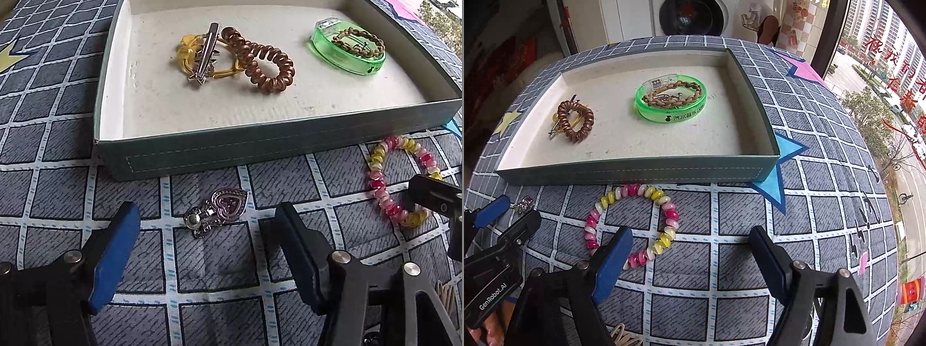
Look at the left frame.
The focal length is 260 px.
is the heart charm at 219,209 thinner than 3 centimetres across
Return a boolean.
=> true
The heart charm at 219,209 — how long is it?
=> 3.5 centimetres
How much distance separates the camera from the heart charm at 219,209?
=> 12.3 centimetres
